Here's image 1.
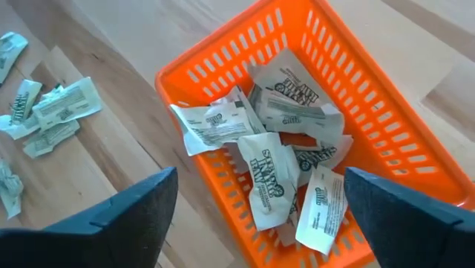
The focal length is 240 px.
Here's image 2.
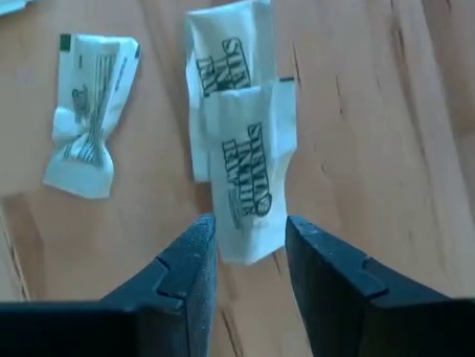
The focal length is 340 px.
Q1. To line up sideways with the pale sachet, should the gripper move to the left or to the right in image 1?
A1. right

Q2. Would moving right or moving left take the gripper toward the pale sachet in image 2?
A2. left

